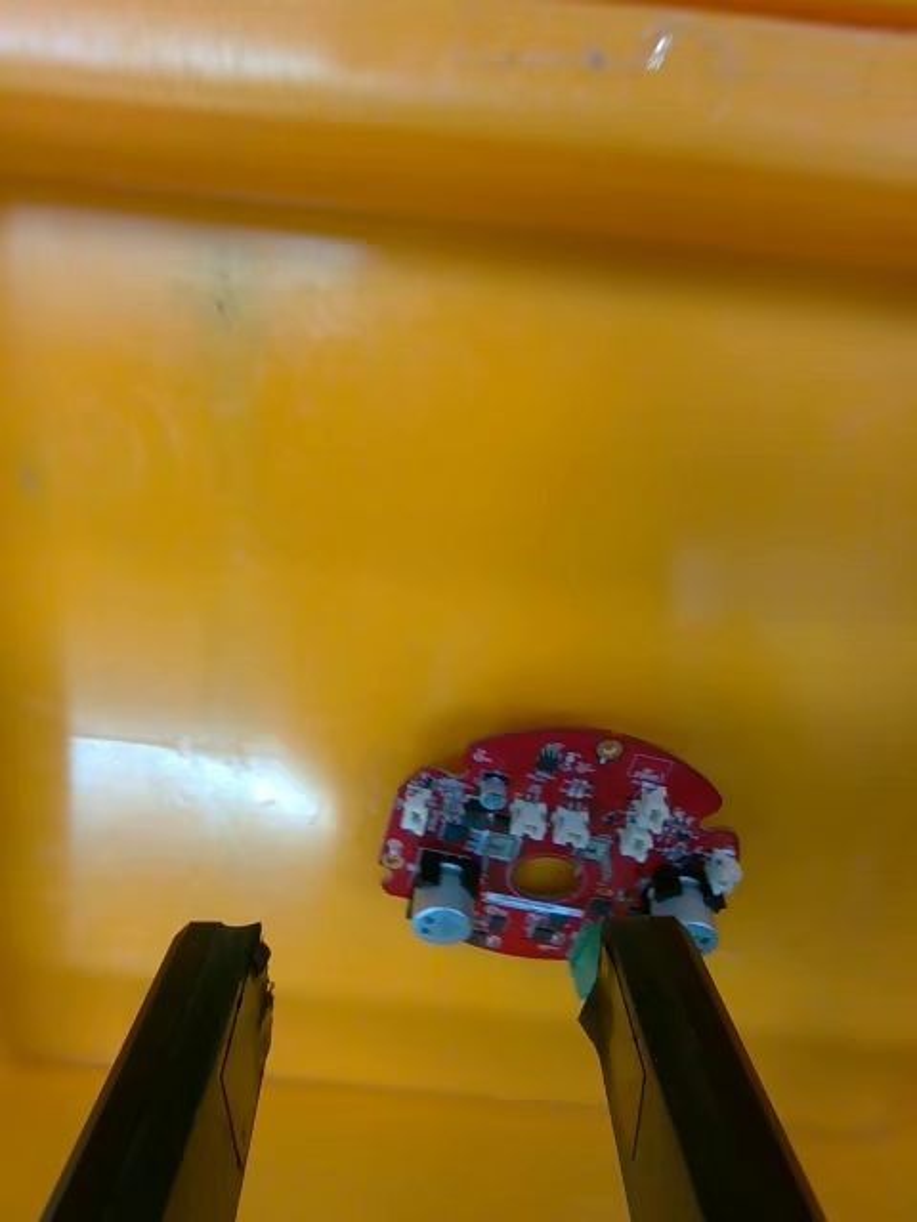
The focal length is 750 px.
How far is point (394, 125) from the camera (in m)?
0.090
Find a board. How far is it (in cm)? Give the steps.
Pixel: (556, 858)
Edge pixels: (383, 843), (738, 843)
Apparent size = 738 - 383 = 355 px
Real size ≈ 9.4 cm
Depth = focal length * real size / apparent size = 750 * 9.4 / 355 = 19.9 cm
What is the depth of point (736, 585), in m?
0.177
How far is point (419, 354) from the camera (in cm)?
15.9
